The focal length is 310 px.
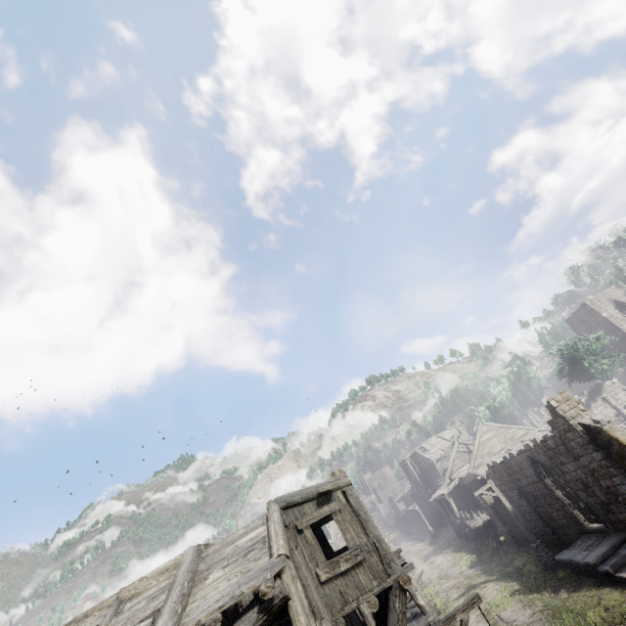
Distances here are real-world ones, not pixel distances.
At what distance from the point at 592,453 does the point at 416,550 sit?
4098 centimetres

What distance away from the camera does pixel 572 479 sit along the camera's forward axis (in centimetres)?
1634

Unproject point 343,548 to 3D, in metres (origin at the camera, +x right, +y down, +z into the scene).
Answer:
(1.21, 9.21, 12.25)

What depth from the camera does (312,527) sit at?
12.6 meters

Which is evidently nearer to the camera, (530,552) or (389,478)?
(530,552)

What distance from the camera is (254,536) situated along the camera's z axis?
8.26 meters

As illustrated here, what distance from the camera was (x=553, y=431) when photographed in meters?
16.1

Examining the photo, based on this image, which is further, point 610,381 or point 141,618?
point 610,381

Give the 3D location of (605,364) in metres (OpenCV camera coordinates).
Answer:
(29.28, 5.13, 31.28)

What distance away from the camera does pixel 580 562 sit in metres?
14.9

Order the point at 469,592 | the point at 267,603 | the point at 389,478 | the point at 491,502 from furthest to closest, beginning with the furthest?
the point at 389,478 > the point at 491,502 > the point at 469,592 > the point at 267,603

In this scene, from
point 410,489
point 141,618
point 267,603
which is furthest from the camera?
point 410,489

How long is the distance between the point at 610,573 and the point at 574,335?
66.1 m

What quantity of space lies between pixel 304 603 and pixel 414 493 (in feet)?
192

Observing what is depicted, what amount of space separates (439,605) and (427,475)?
108 ft

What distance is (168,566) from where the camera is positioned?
8711mm

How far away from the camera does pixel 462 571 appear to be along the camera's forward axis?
24.9m

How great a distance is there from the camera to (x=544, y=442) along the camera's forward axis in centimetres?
1702

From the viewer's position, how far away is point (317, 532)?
1260 cm

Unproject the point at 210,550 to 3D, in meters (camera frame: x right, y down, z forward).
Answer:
(-2.84, 6.60, 8.70)

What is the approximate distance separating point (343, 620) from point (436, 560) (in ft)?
109

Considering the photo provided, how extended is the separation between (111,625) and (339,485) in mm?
6457
